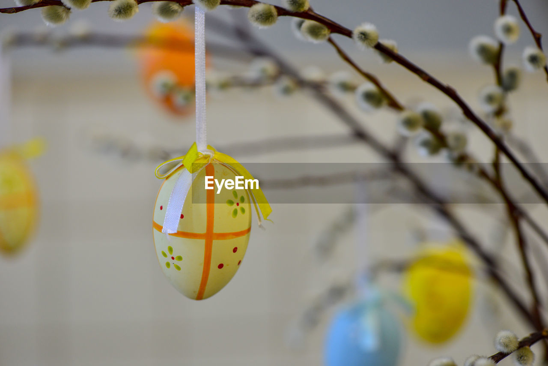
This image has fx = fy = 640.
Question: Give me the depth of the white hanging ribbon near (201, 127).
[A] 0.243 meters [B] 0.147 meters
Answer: [A] 0.243 meters

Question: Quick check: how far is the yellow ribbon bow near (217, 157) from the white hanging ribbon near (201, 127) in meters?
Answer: 0.013 meters

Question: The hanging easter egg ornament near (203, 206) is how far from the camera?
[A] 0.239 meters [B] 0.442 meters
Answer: [A] 0.239 meters

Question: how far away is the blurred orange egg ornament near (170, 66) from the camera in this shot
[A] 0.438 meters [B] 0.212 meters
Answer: [A] 0.438 meters

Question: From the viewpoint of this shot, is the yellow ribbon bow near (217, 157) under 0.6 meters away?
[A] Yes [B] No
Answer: [A] Yes

